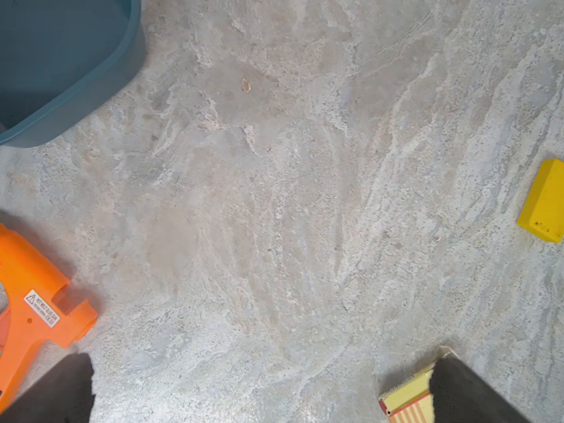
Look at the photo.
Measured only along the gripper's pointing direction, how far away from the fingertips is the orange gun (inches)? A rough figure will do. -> 5 in.
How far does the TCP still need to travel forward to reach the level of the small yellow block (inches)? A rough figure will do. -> 8 in.
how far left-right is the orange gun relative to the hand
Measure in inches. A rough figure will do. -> Left by 7 in.
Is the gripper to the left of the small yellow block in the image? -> Yep.
